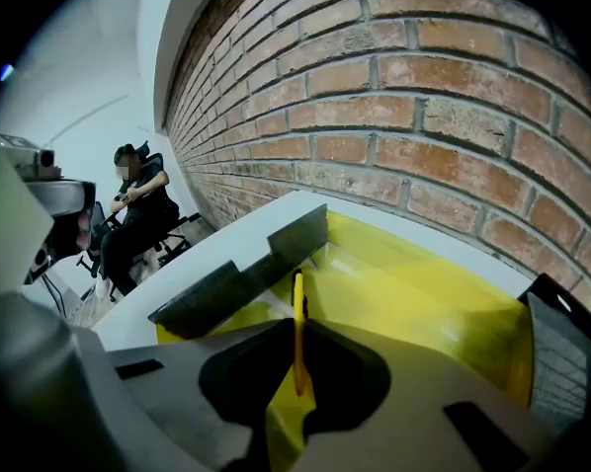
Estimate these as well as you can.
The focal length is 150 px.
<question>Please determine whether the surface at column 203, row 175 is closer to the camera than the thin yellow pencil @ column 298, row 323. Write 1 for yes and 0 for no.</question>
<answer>0</answer>
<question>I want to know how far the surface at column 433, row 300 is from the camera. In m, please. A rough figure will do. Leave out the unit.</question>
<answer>0.10</answer>
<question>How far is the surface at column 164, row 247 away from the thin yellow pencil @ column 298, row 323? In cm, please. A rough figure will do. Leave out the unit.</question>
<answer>208</answer>
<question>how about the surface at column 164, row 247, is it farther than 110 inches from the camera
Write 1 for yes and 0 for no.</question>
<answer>0</answer>
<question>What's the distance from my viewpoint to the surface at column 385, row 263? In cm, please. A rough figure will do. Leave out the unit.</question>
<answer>13</answer>
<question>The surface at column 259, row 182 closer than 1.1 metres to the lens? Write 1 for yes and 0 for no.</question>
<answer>1</answer>
